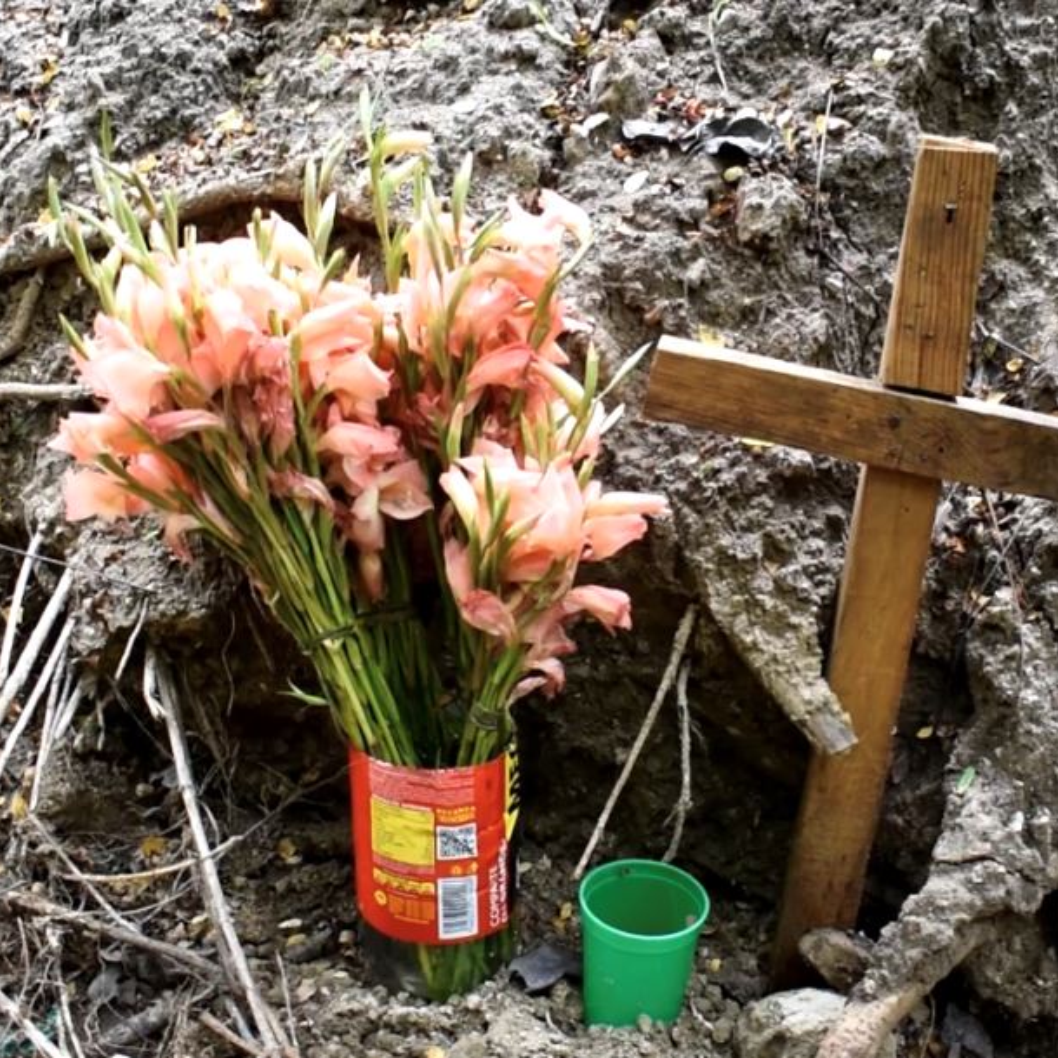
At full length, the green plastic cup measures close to 0.12 meters.
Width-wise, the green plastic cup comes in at 0.08 meters.
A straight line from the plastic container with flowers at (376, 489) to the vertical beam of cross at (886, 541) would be 0.34 meters long.
